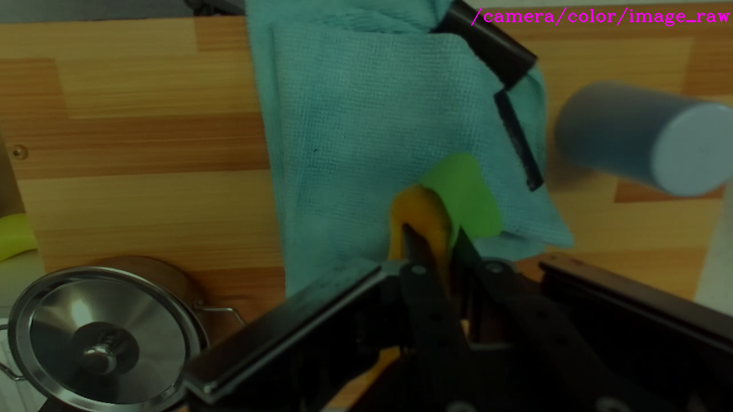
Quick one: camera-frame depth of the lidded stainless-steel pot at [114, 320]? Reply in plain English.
The camera is 218 millimeters from the lidded stainless-steel pot at [114, 320].
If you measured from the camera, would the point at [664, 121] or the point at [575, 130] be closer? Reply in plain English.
The point at [664, 121] is closer.
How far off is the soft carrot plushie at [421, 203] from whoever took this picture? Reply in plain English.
162 millimeters, roughly.
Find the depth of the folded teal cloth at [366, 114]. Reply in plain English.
Somewhere near 212 millimeters.
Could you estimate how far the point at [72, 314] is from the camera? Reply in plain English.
Roughly 217 millimeters from the viewpoint.
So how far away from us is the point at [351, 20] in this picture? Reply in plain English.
I'd say 202 millimeters.
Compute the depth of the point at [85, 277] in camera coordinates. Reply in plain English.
Around 210 millimeters.
